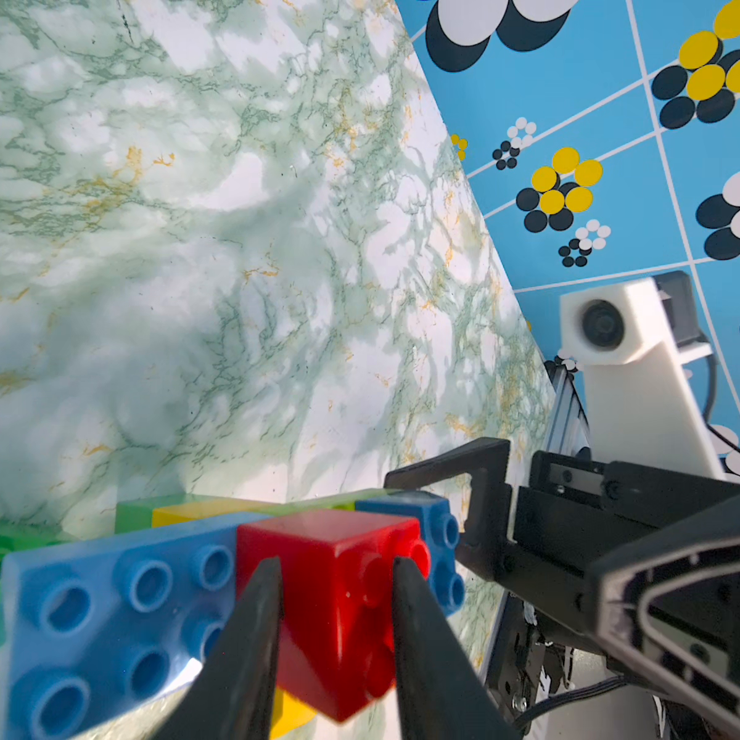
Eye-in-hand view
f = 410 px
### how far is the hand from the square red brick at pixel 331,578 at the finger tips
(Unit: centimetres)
The fingertips are 1.2 centimetres from the square red brick at pixel 331,578.

